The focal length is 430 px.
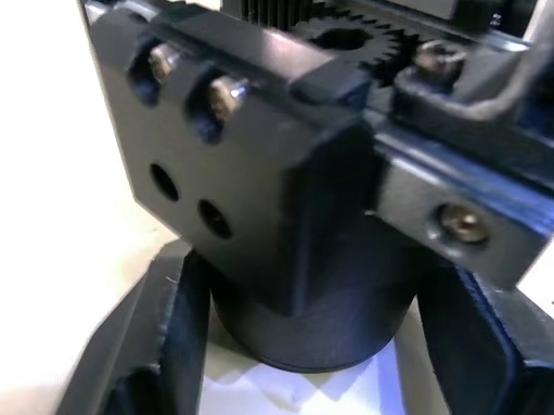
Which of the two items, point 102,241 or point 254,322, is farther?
point 102,241

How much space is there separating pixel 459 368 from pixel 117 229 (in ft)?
0.281

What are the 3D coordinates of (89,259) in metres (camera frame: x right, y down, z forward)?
(-0.046, 0.013, 0.105)

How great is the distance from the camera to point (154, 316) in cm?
6.3

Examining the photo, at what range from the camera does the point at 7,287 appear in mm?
100

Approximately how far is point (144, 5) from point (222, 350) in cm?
6.8

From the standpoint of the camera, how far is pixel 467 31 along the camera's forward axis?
62mm

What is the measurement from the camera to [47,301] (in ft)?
0.320

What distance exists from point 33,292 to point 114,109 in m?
0.060

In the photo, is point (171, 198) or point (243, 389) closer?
point (171, 198)

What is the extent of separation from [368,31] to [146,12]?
3.1 centimetres

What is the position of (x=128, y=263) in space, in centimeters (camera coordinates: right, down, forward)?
(-3.6, 1.4, 10.4)

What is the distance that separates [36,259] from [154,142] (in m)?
0.066

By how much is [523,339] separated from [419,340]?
37mm

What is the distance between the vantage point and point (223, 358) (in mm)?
92

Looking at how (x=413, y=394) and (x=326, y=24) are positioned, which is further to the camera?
(x=413, y=394)

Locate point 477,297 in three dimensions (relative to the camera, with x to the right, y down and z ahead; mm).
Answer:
(32, 14, 66)

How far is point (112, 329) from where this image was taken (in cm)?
6.2

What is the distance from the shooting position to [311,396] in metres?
0.088

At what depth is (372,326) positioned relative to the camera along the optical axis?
0.078 metres

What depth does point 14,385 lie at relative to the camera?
8.5 centimetres
